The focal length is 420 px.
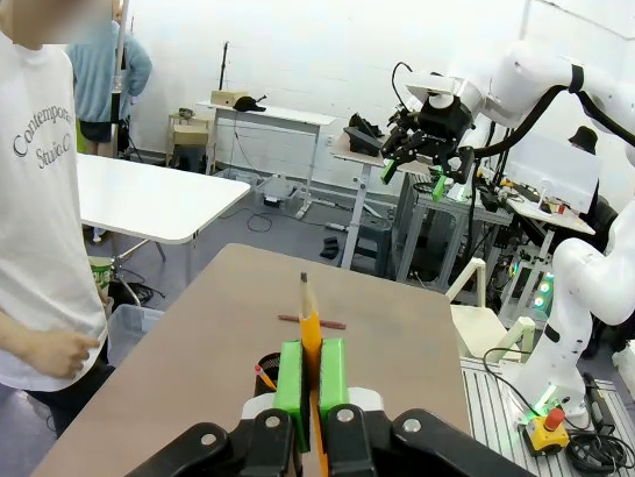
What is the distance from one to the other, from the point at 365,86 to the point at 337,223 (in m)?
1.522

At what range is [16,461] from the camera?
1153mm

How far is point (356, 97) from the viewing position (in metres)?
4.231

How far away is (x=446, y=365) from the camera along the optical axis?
31.16 inches

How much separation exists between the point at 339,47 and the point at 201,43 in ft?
4.904

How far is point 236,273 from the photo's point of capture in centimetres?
97.4

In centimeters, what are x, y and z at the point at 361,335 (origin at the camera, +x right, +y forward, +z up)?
(9.0, 84.3, -19.8)

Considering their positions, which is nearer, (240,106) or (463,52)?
(240,106)

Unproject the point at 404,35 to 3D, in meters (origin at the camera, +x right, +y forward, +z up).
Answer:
(0.891, 3.935, 2.086)

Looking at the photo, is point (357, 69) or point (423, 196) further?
point (357, 69)

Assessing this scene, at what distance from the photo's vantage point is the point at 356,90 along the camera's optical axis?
165.65 inches

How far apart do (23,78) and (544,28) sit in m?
4.753

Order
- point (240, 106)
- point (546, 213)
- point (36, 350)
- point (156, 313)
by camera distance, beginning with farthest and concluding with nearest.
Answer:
point (240, 106) > point (546, 213) > point (156, 313) > point (36, 350)

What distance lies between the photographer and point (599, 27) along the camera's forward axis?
11.603 feet

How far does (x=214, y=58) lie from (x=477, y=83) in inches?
165.00

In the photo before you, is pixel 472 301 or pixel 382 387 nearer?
pixel 382 387

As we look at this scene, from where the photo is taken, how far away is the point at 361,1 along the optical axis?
3.847 metres

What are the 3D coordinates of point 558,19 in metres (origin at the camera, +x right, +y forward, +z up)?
(2.609, 3.612, 2.392)

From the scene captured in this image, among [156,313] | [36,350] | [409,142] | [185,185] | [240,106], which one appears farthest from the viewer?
[240,106]

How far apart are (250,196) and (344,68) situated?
164.6cm

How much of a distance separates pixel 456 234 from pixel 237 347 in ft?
6.623

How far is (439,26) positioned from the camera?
3.849 m

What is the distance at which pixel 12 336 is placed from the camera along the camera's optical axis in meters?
0.490
